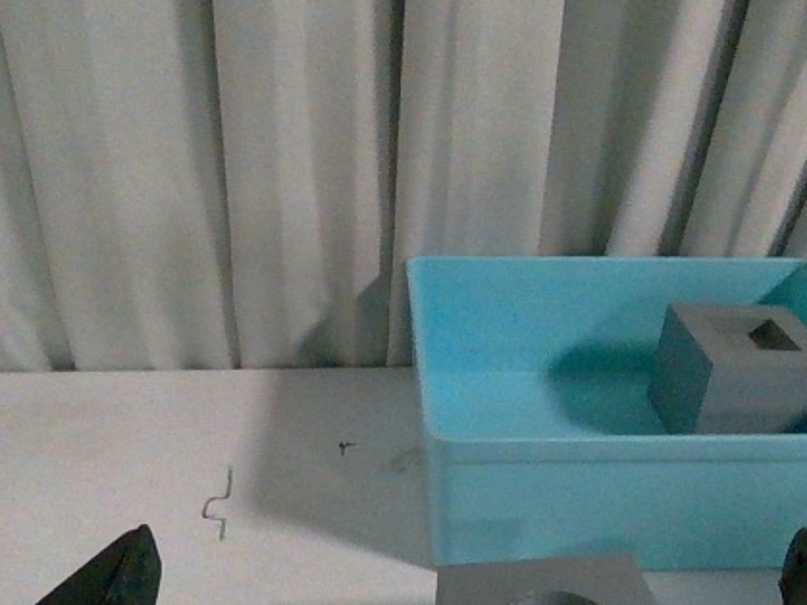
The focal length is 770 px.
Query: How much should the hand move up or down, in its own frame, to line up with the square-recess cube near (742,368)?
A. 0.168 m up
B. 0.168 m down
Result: B
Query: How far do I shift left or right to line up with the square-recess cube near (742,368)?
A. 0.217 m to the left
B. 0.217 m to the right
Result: B
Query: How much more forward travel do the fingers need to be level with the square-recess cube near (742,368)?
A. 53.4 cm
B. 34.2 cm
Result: B
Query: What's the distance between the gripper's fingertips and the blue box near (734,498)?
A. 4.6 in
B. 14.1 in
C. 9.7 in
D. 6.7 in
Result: B
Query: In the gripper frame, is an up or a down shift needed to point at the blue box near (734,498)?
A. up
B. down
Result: B
